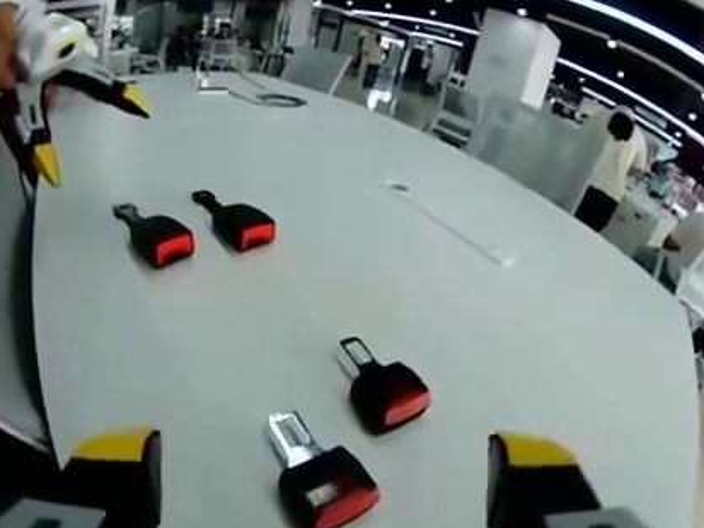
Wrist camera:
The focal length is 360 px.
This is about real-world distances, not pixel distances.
Measured point to point, point (285, 86) and point (111, 188) are 134.4 cm apart.
Measured point to point, point (438, 244) and point (161, 288) are 38.5 cm apart.
Measured point to point, point (321, 430) and point (222, 217) are 26.7 cm apart.
The depth gap between point (111, 188) and the farther point (285, 86) is 112.0 cm.
From the lens, point (96, 416) is about 18.9 cm away.
The camera's distance to point (438, 244) comes out to 52.9 cm.
The estimated depth of point (161, 288) from the camera is 30.9 cm.
Measured from the camera, the closer of point (321, 430) and point (222, 217) is point (321, 430).
